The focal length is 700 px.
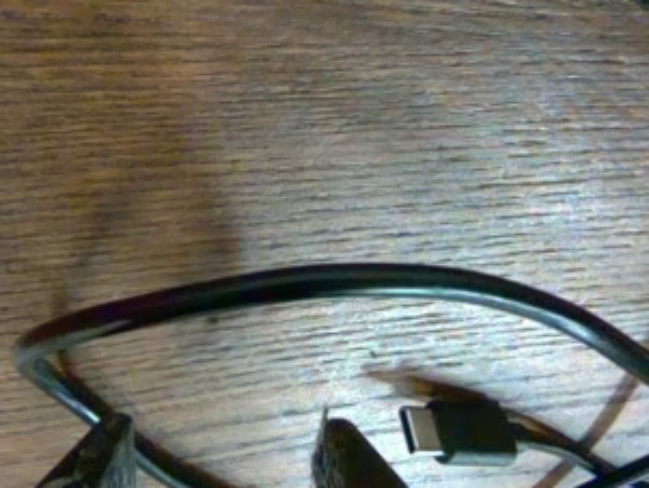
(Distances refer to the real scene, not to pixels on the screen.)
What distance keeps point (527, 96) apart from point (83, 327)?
0.235 feet

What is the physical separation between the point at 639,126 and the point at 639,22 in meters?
0.02

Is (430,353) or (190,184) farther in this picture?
(430,353)

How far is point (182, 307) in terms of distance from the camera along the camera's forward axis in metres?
0.10

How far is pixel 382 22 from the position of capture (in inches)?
3.60

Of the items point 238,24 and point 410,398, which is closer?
point 238,24

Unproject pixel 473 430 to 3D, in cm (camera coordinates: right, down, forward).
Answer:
(2.6, 3.3, 13.0)

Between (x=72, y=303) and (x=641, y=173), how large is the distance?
0.301ft

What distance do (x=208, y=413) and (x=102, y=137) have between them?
0.05m

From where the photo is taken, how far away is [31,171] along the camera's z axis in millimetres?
86

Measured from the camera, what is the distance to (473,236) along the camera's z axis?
0.376ft

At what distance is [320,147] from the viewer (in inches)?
3.85

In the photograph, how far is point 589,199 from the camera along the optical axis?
11.9cm

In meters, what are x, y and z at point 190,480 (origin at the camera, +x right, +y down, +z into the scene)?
(-0.023, 0.041, 0.121)

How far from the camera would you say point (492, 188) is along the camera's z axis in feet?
0.36

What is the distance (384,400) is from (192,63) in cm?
7.0

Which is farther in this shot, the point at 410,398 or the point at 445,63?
the point at 410,398

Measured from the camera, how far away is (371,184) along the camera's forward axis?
0.10 m

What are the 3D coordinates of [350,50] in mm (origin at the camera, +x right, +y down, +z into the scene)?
(3, -25, 92)

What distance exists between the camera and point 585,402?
0.475ft

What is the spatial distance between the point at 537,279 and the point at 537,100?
0.03 m
